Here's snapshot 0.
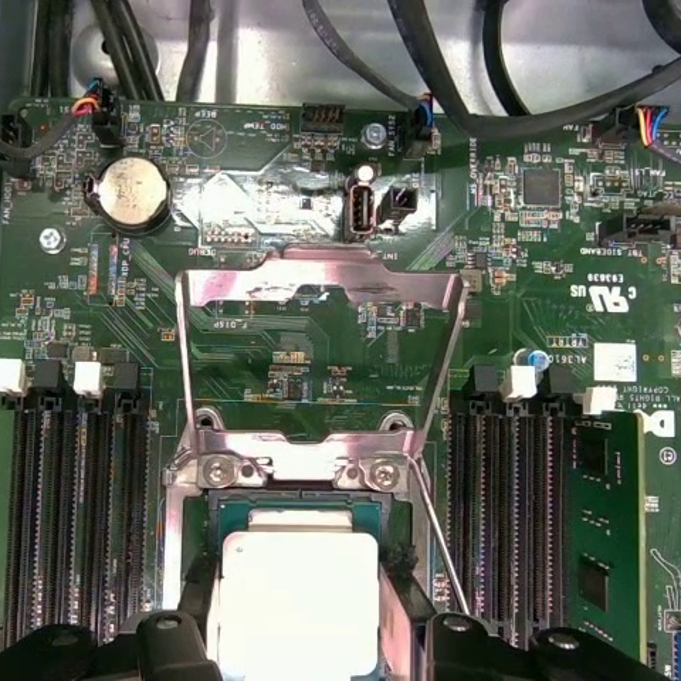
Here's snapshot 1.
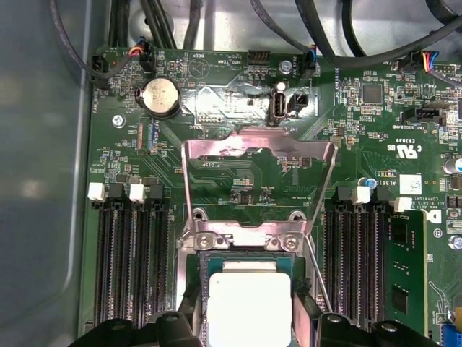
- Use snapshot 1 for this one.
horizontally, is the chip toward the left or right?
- Right
